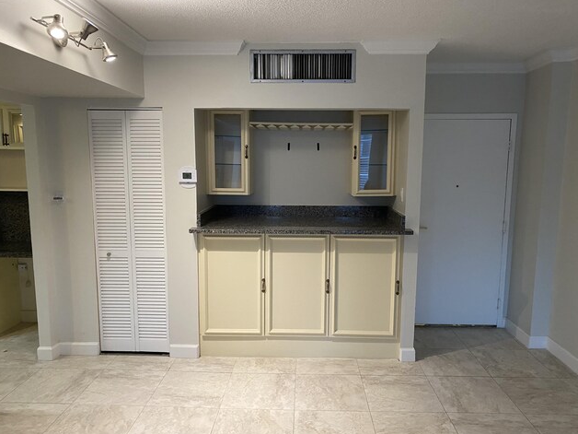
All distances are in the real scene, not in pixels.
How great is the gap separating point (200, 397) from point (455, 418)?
1.64 meters

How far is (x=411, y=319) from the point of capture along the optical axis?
315 centimetres

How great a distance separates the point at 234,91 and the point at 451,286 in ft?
8.74

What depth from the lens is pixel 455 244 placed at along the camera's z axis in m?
3.74

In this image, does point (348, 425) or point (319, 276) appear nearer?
point (348, 425)

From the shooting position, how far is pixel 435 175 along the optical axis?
145 inches

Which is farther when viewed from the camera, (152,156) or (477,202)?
(477,202)

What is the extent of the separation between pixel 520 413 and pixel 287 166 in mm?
2529

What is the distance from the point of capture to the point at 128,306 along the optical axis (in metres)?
3.22

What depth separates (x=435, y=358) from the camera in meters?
3.22

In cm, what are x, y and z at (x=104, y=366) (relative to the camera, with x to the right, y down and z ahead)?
(-143, 116, 308)

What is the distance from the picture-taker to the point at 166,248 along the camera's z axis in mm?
3161

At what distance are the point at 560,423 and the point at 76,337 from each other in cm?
350

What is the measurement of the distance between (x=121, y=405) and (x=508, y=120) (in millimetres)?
3859

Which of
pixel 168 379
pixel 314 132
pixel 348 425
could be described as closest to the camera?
pixel 348 425

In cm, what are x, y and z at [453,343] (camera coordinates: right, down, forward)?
(146, 112, 350)

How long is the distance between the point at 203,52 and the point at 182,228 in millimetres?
1343

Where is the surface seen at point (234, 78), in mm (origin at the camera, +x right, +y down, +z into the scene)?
(-411, -1037, 2982)

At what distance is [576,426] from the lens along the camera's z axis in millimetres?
2377

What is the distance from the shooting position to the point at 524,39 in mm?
2792

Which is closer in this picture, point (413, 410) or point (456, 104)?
point (413, 410)

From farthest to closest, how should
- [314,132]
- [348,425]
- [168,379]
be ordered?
[314,132] > [168,379] > [348,425]

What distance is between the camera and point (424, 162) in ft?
12.0
